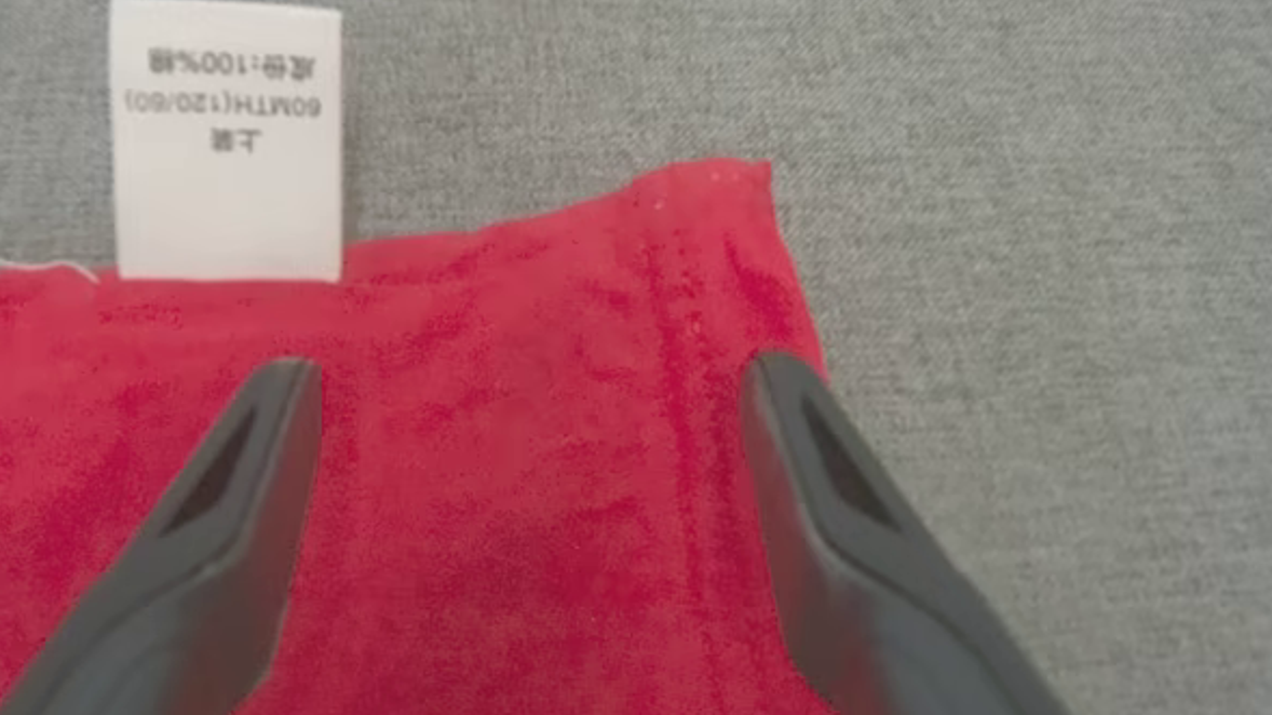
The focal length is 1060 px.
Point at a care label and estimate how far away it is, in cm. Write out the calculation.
Location: (223, 65)
Edge pixels: (225, 3), (225, 279)
Span in pixels = 279 - 3 = 276 px
True span ≈ 3.3 cm
Depth = focal length · true span / span in pixels = 1060 · 3.3 / 276 = 12.7 cm
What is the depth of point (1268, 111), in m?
0.164
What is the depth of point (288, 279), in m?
0.134
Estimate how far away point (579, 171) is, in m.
0.147
